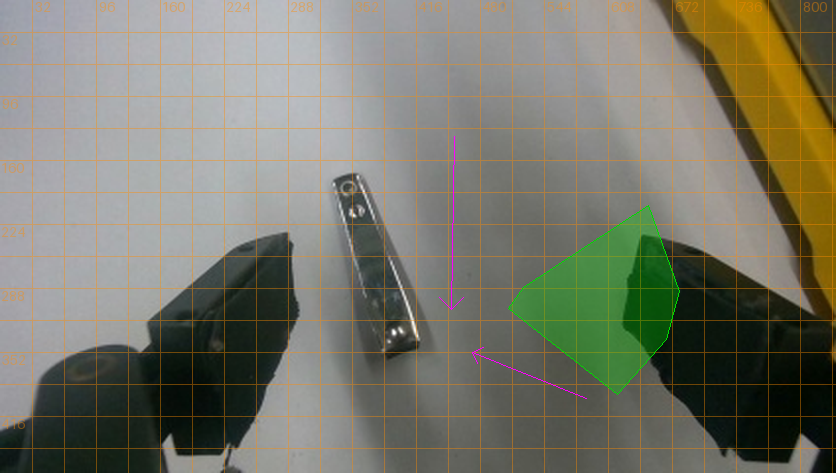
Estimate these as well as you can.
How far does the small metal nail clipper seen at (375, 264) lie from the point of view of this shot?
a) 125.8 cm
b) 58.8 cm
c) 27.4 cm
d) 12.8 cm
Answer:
d) 12.8 cm
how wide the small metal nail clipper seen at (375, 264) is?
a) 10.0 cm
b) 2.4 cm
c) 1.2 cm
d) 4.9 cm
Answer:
c) 1.2 cm
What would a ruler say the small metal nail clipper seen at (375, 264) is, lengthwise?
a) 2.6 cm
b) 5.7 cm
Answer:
b) 5.7 cm
